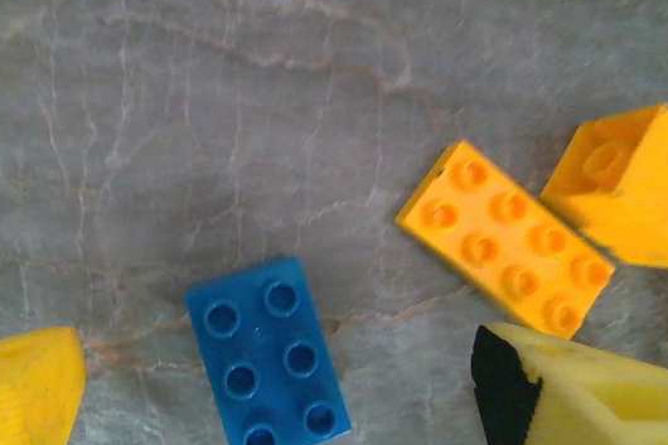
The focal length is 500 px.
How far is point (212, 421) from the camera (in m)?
0.144
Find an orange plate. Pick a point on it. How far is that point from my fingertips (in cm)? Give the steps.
Where the fingertips would meet: pixel (272, 351), depth ≈ 9.4 cm
Orange plate: pixel (506, 240), depth ≈ 15.0 cm
Ahead = object depth - fingertip depth = 15.0 - 9.4 = 5.6 cm
Right of the fingertips ≈ 7.2 cm
Down from the fingertips ≈ -1.3 cm
Total distance = sqrt(ahead^2 + right^2 + down^2) = sqrt(5.6^2 + 7.2^2 + (-1.3)^2) = 9.2 cm
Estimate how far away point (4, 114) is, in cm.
14.5
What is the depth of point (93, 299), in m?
0.143
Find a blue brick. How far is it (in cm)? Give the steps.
Pixel: (269, 375)
Opposite edges: (209, 380), (325, 344)
Span in the image = sqrt((325 - 209)^2 + (380 - 344)^2) = 121 px
True span ≈ 3.1 cm
Depth = focal length * true span / span in the image = 500 * 3.1 / 121 = 12.8 cm
